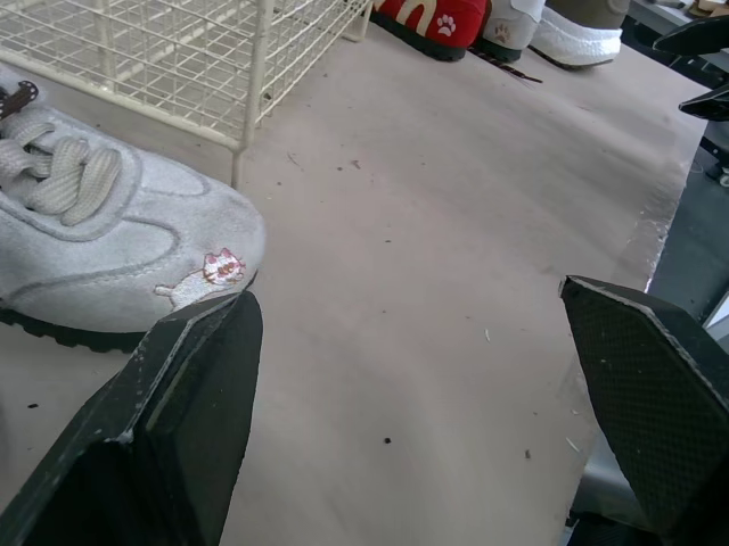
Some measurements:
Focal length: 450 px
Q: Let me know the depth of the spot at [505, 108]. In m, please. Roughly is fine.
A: 0.38 m.
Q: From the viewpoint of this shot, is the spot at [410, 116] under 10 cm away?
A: No.
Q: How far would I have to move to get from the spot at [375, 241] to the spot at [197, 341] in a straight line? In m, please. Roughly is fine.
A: 0.15 m.
